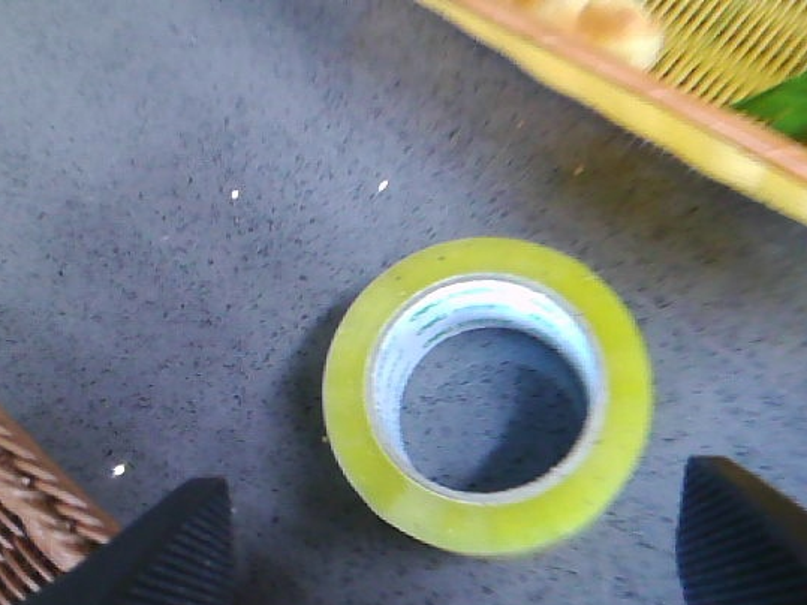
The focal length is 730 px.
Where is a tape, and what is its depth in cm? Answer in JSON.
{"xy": [461, 285], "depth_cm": 27.5}
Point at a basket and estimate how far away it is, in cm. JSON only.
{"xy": [731, 48], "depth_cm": 33.1}
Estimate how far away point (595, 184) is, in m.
0.328
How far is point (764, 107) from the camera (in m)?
0.309
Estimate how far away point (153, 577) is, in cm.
8.2
